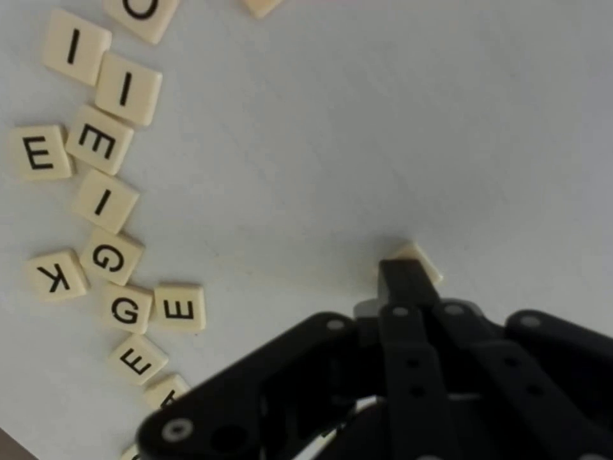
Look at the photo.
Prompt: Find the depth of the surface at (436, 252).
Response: Around 169 mm.

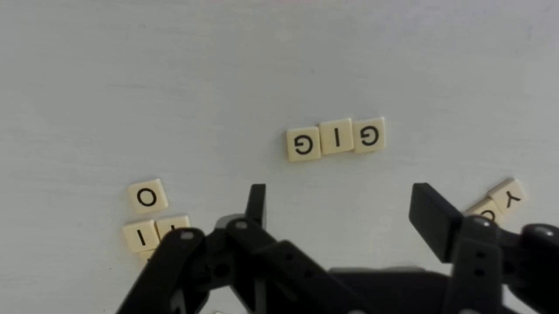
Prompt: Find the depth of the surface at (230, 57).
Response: Around 167 mm.

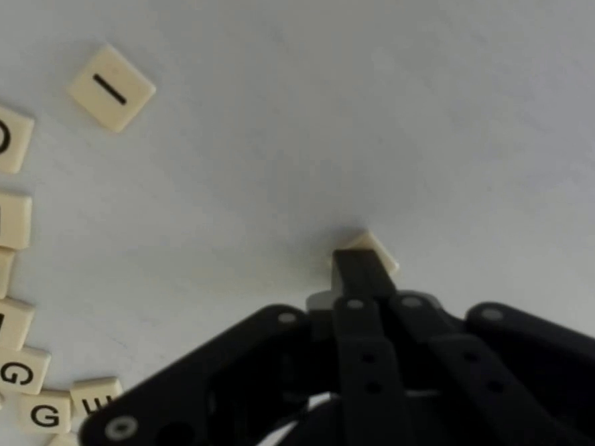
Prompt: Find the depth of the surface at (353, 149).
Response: Around 158 mm.

